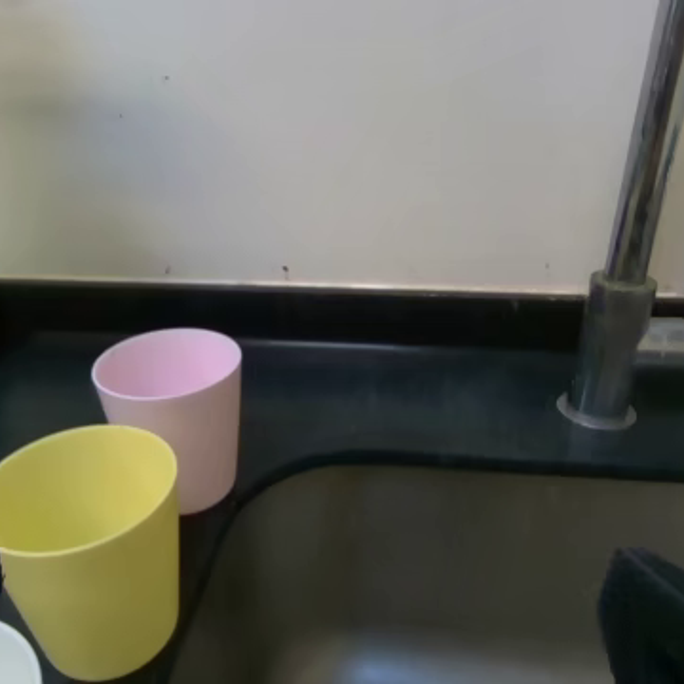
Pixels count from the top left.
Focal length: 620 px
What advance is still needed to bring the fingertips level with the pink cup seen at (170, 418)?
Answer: 17.4 cm.
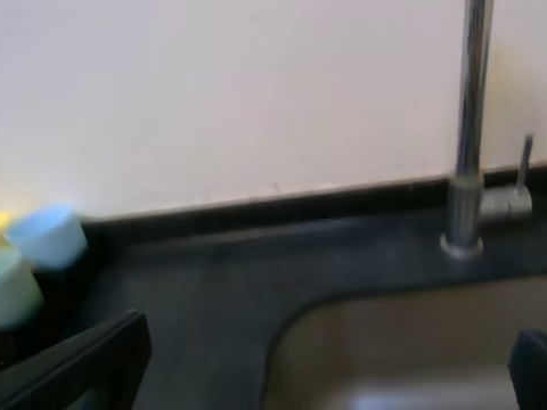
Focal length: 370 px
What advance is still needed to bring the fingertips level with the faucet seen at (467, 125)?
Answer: 30.2 cm.
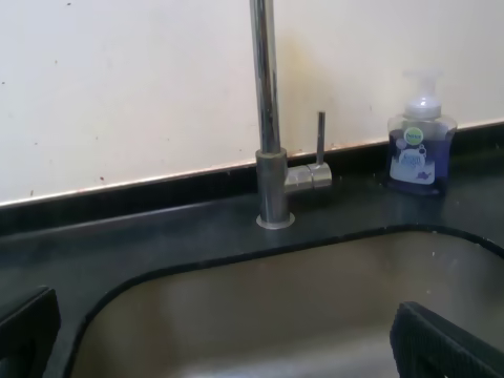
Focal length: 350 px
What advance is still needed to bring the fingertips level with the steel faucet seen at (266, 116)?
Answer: 31.6 cm.
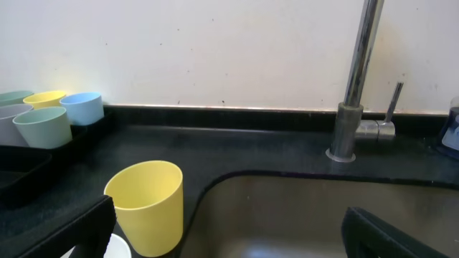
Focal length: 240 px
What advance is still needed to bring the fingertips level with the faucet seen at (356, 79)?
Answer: 28.4 cm.
